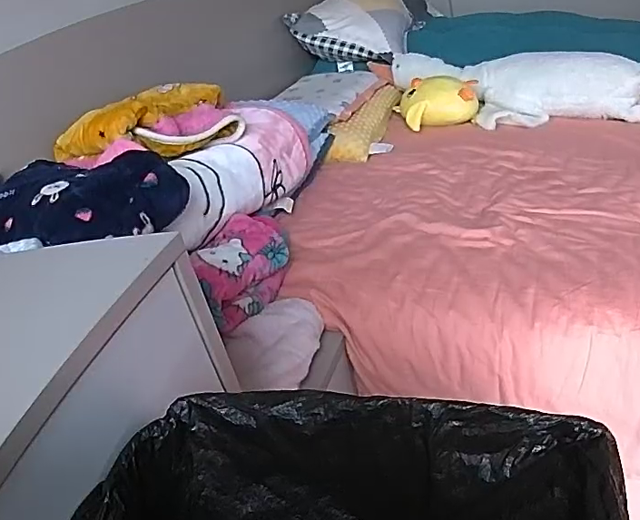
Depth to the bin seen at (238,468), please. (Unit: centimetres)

About 39.7 centimetres

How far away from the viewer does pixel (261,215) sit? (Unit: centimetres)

About 100.2 centimetres

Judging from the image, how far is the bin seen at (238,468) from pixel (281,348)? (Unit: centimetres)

About 34.1 centimetres

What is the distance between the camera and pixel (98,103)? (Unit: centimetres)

About 99.7 centimetres

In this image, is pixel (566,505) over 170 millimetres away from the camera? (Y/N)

Y

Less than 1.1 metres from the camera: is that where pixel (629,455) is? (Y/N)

Y

